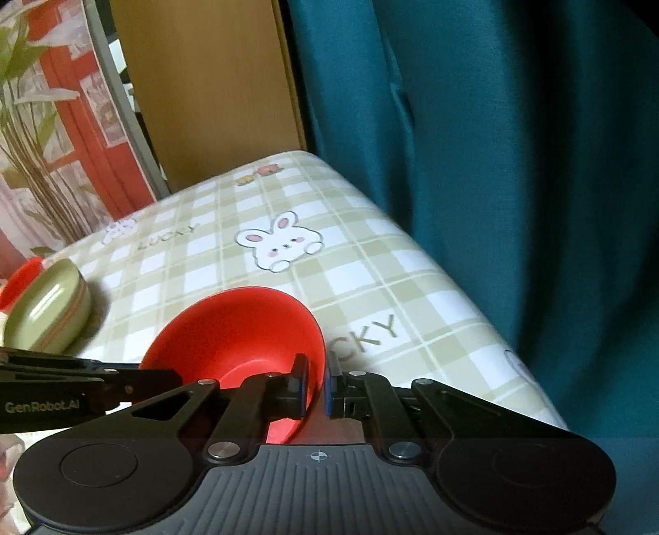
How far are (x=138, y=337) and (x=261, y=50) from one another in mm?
465

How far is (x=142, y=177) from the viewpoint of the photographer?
47.4 cm

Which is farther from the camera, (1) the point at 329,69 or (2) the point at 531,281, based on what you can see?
(1) the point at 329,69

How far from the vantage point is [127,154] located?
1.421 feet

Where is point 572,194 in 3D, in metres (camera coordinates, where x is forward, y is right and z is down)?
(0.132, 0.156, -0.058)

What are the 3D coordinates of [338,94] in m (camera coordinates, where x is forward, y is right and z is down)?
(0.384, 0.033, -0.283)

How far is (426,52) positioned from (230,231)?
0.899 feet

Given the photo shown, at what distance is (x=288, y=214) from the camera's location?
0.348 metres

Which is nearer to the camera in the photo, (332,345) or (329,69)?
(332,345)

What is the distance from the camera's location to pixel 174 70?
37.6 centimetres

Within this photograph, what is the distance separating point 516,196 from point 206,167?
1.683 ft

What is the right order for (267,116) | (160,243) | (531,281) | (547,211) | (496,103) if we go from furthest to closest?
(267,116) > (160,243) > (531,281) > (547,211) > (496,103)

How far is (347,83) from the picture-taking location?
0.359 metres

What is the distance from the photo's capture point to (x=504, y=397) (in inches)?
6.32

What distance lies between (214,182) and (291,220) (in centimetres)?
22.3

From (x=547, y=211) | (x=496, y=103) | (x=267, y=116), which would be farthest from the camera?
(x=267, y=116)

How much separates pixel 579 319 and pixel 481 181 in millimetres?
134

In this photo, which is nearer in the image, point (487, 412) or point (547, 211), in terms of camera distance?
point (487, 412)

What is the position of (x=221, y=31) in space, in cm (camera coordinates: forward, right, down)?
(35.1, -15.2, -41.7)

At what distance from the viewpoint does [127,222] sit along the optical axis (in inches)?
17.44

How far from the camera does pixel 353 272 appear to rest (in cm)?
26.4

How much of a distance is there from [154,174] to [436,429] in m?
0.597

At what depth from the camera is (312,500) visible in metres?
0.043
